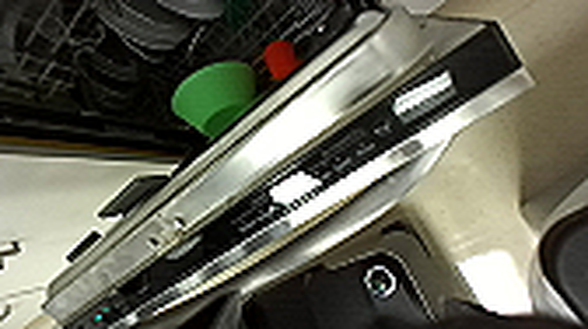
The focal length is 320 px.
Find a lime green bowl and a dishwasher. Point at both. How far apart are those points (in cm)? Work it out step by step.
Lime green bowl: pixel (211, 99), depth: about 64.6 cm
Dishwasher: pixel (264, 204), depth: about 27.1 cm
Difference in the image plane: about 21.9 cm
Depth difference = 64.6 - 27.1 = 37.5 cm
Straight-line distance = sqrt(difference in the image plane^2 + depth difference^2) = sqrt(21.9^2 + 37.5^2) = 43.4 cm
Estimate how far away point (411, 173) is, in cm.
27.9
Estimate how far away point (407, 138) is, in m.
0.228
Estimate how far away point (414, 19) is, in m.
0.243
